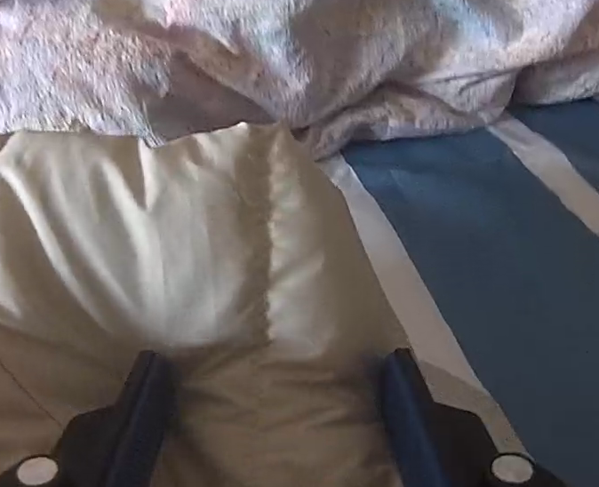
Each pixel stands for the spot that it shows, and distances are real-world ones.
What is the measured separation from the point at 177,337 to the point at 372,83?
0.247m

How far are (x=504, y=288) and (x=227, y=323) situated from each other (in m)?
0.175

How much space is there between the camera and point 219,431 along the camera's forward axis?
4.30 inches

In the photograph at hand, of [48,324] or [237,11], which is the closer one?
[48,324]

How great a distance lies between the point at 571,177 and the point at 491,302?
0.120 meters

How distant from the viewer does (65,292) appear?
0.384ft

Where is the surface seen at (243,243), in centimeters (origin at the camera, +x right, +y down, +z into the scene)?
(-1.2, 0.0, 11.6)

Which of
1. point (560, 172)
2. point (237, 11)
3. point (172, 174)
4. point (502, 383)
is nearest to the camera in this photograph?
point (172, 174)

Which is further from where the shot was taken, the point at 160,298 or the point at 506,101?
the point at 506,101

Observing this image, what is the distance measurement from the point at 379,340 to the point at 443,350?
4.62 inches

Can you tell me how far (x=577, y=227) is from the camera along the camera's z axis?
27.1 centimetres

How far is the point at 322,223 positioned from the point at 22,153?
0.265ft

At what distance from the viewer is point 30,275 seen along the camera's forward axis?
11.6cm

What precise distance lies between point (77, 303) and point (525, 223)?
0.779 ft

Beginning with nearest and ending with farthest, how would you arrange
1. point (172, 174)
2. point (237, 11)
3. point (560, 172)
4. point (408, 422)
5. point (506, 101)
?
1. point (408, 422)
2. point (172, 174)
3. point (237, 11)
4. point (560, 172)
5. point (506, 101)

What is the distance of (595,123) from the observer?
13.59 inches

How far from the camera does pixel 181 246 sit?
115mm

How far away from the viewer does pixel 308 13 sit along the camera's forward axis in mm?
270

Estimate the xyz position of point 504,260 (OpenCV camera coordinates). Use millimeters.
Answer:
(102, 9, 260)

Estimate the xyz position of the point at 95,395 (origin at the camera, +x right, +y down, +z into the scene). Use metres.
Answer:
(-0.047, 0.035, 0.117)

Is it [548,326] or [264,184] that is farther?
[548,326]

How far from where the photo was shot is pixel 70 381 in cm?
11.5

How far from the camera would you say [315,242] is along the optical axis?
0.388 feet
